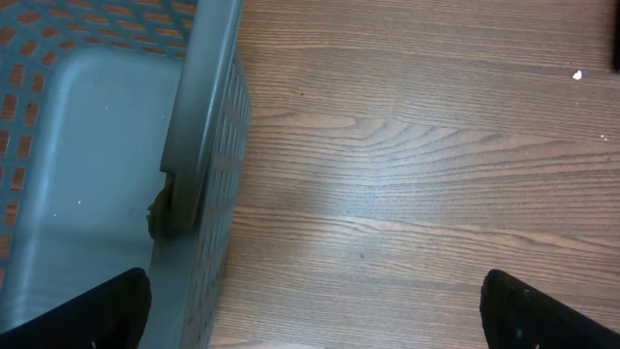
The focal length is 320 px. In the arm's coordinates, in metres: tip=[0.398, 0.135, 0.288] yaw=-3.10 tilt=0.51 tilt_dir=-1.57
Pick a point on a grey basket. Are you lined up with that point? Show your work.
Grey basket: pixel (102, 58)
Spot straight below the gripper: (306, 214)
Offset right in the image ≈ -0.254 m
Offset up in the image ≈ 0.191 m
Image right, in the arm's axes = (cos(yaw), sin(yaw)) = (cos(-3.10), sin(-3.10)) = (-0.999, -0.042)
Image up, in the arm's axes = (-sin(yaw), cos(yaw)) = (0.042, -0.999)
Move = offset right × image right + offset up × image up = -0.254 × (-0.999, -0.042) + 0.191 × (0.042, -0.999) = (0.262, -0.180) m
Goal = tip + move = (0.398, 0.135) + (0.262, -0.180) = (0.660, -0.045) m
Length of the move = √(0.262² + (-0.180)²) = 0.318 m
Lined up (within 0.02 m)? 0.318 ≥ 0.02, so no
